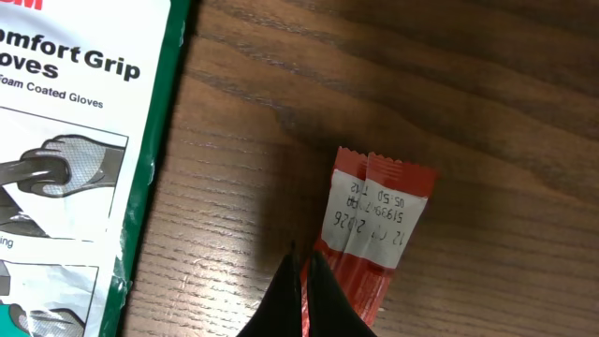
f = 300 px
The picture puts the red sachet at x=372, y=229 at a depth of 9.7 centimeters.
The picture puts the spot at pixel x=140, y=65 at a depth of 9.9 centimeters.
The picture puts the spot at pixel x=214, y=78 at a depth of 11.0 centimeters.
